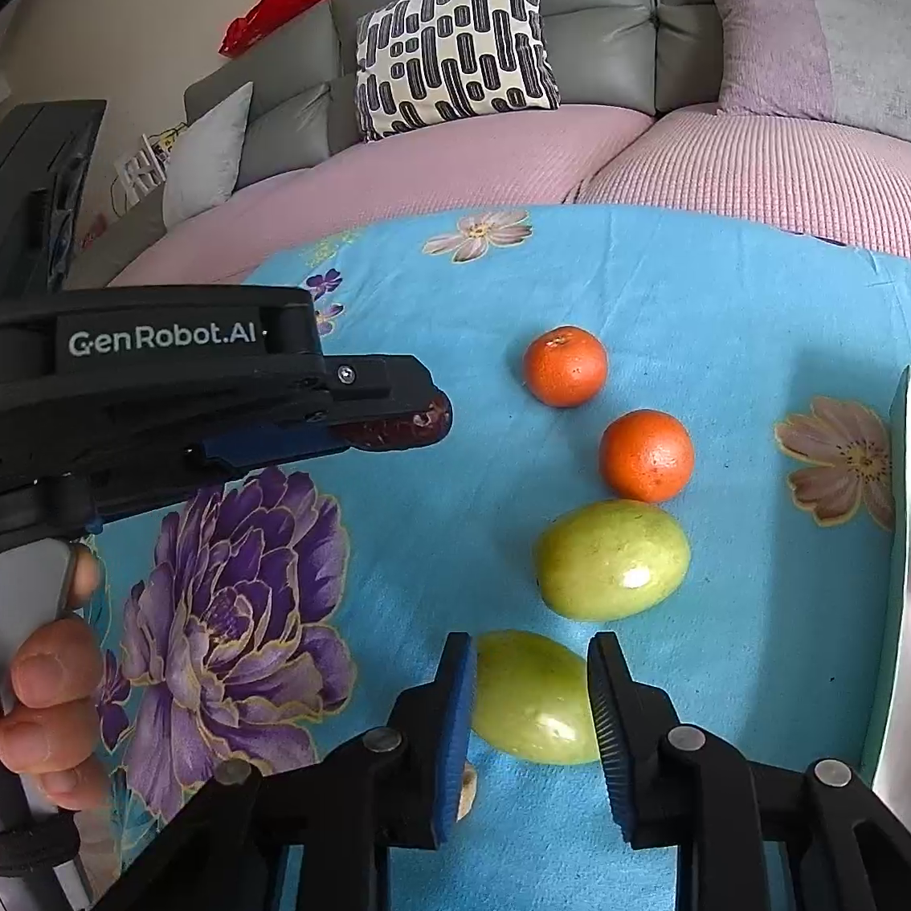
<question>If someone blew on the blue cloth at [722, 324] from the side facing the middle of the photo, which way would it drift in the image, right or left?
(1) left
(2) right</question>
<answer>(2) right</answer>
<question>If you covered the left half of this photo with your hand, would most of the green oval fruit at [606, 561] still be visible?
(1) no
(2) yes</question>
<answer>(2) yes</answer>
